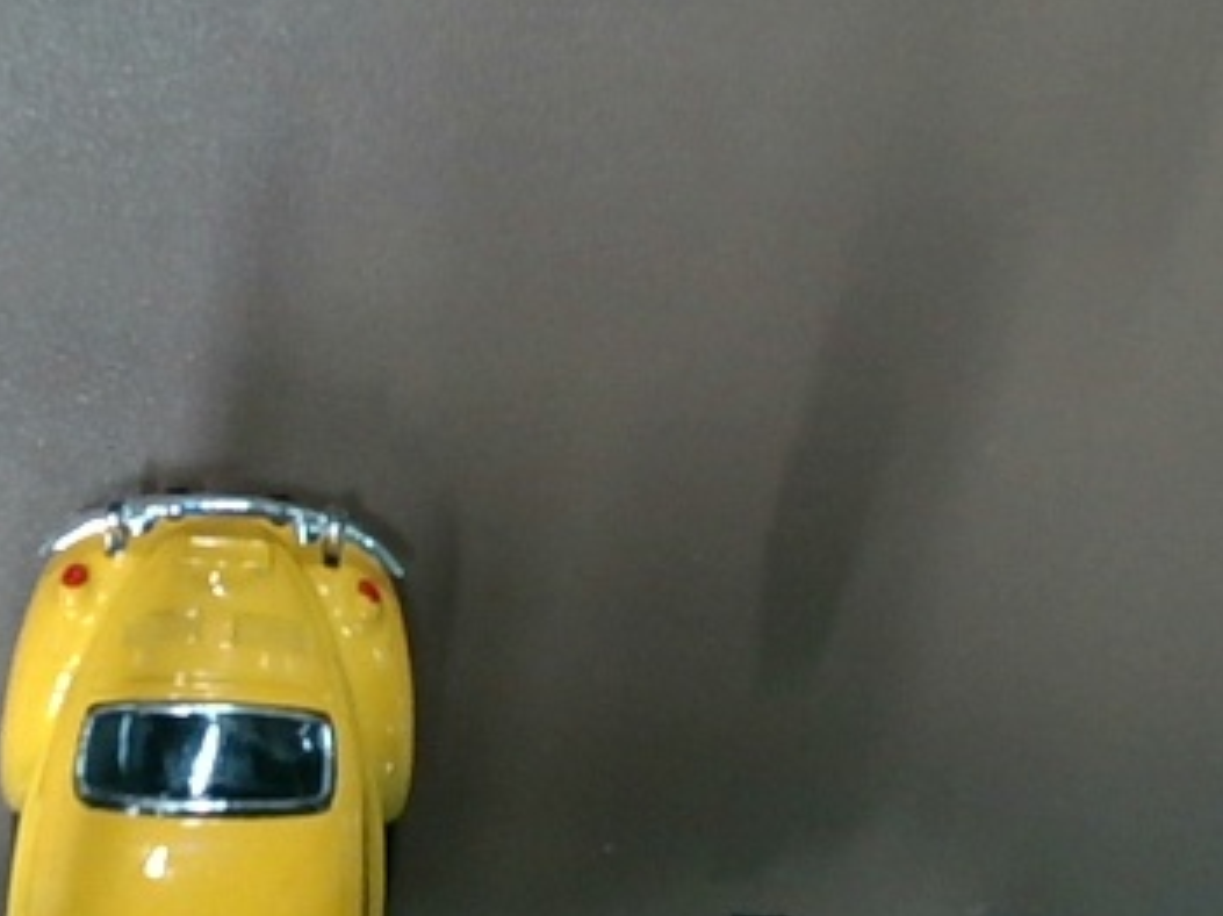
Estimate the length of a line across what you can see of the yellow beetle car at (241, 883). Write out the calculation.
Physical size ≈ 3.7 cm
Opposite edges: (12, 872), (381, 891)
Size in pixels = √((381 − 12)² + (891 − 872)²) = 369 px
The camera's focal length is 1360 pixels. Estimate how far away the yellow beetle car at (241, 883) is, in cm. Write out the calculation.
Distance from the camera = focal length × physical size ÷ size in pixels = 1360 × 3.7 ÷ 369 = 13.6 cm
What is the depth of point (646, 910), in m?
0.174
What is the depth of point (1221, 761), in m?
0.180
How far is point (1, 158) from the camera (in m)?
0.152
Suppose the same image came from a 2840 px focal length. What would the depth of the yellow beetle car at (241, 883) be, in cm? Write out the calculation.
Distance from the camera = focal length × physical size ÷ size in pixels = 2840 × 3.7 ÷ 369 = 28.5 cm
